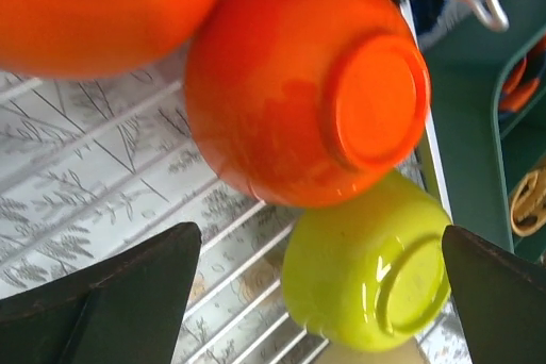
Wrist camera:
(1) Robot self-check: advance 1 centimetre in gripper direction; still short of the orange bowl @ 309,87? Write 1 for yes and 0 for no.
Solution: 1
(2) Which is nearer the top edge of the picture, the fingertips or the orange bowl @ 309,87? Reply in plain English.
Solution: The orange bowl @ 309,87 is nearer the top of the picture than the fingertips.
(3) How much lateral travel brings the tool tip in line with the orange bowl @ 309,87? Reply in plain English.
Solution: Close to 0.4 centimetres left.
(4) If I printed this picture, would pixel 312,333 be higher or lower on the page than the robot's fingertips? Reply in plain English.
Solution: Pixel 312,333 is lower in the picture.
